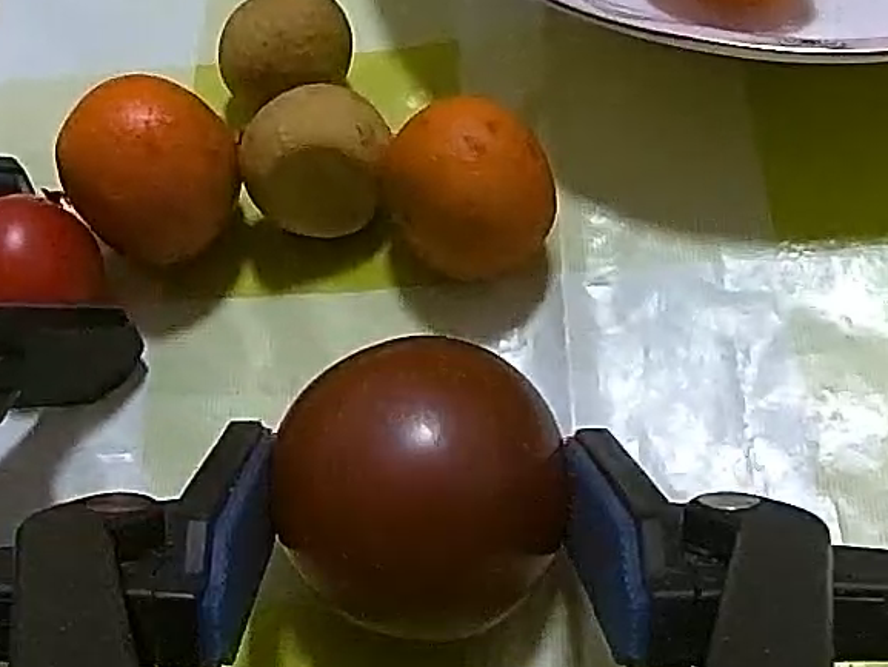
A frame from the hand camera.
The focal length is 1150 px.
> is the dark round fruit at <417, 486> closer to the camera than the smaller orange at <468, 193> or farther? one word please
closer
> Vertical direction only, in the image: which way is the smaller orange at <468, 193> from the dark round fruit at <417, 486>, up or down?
up
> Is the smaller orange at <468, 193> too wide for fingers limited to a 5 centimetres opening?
no
